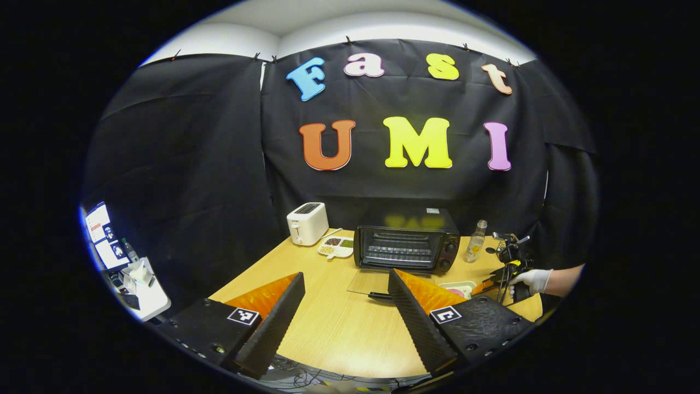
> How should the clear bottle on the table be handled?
Grip it gently around its body and keep it upright so it does not tip over.
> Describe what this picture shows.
A fisheye view shows two gripper jaws over a wooden table with kitchen items, a gloved hand at the right, and colorful letters on a black curtain behind.
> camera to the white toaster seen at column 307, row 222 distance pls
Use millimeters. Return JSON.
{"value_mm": 716}
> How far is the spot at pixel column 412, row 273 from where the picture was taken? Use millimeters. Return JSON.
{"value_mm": 521}
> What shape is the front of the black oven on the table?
The front of the oven is a wide rectangle.
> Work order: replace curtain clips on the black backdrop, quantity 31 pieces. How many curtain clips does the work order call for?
31 pieces
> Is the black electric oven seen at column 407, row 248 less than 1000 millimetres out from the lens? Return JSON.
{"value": true}
